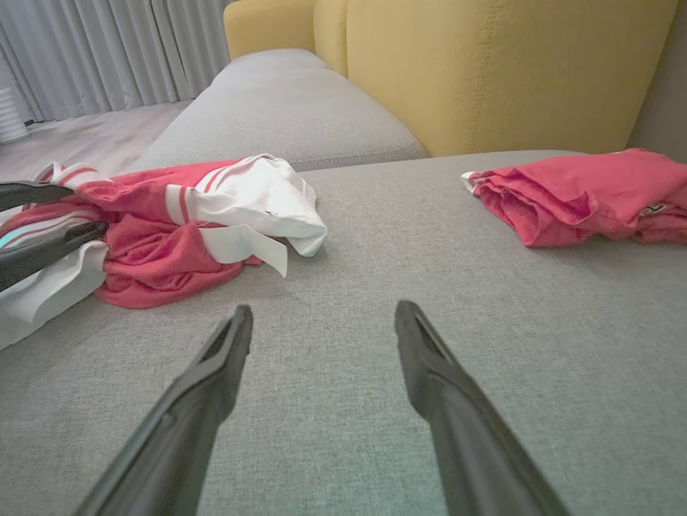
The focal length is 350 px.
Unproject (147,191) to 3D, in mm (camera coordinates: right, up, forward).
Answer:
(-123, 42, 216)

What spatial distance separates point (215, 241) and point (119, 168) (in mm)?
1956

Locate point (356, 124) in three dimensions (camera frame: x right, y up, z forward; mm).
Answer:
(22, 247, 682)

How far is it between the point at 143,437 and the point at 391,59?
3.169ft

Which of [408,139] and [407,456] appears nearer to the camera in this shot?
[407,456]

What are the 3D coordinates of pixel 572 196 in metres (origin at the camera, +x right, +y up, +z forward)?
(0.153, 0.040, 0.249)

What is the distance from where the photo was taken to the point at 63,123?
298.6 cm

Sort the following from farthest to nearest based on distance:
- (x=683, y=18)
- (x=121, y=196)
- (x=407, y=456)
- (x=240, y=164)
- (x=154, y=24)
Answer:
(x=154, y=24) > (x=683, y=18) > (x=240, y=164) > (x=121, y=196) > (x=407, y=456)

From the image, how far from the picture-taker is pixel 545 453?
14.8 centimetres

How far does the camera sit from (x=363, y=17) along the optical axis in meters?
1.138

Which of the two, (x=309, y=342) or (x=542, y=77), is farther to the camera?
(x=542, y=77)

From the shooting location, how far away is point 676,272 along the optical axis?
24.0 cm

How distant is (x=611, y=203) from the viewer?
246mm

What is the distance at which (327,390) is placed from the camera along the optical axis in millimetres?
173

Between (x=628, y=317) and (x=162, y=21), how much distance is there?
3.872m

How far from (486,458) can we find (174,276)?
21.0 centimetres

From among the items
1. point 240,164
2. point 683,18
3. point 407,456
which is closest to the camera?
point 407,456

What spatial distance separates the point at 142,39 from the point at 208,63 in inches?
22.37

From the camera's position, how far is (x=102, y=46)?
3008mm

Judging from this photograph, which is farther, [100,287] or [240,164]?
[240,164]

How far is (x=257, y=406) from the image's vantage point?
0.547 ft

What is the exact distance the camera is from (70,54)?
2985mm

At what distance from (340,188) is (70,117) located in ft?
13.183
